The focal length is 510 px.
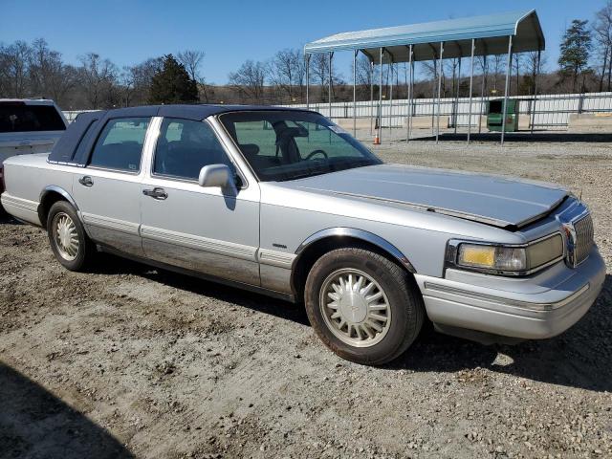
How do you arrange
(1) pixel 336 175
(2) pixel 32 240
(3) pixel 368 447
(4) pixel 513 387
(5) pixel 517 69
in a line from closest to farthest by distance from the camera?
(3) pixel 368 447, (4) pixel 513 387, (1) pixel 336 175, (2) pixel 32 240, (5) pixel 517 69

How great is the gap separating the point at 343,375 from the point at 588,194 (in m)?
7.58

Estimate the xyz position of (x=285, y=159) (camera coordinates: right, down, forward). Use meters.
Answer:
(-0.16, -0.56, 4.02)

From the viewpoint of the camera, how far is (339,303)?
10.8ft

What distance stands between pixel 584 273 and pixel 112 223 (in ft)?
12.4

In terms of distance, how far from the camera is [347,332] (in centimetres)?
335

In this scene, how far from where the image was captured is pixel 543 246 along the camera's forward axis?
2.86 m

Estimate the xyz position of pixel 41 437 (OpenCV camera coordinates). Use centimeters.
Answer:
(-138, 108, 264)

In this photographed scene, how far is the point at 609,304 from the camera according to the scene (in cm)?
411

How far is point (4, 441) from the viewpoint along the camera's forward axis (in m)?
2.62

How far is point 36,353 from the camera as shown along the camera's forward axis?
355 centimetres

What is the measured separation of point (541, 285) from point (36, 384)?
9.99ft

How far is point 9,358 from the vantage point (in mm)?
3492

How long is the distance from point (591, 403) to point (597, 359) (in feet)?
1.91

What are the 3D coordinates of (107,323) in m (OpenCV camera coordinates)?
(-1.58, 0.75, 4.03)

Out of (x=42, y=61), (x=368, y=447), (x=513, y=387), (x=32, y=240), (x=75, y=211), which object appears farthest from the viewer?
(x=42, y=61)

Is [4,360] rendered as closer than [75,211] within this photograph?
Yes

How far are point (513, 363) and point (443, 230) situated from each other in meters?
1.13

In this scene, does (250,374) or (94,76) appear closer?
(250,374)

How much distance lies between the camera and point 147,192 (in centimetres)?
420

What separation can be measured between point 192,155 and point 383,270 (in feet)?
6.24

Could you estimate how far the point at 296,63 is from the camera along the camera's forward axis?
7144 centimetres
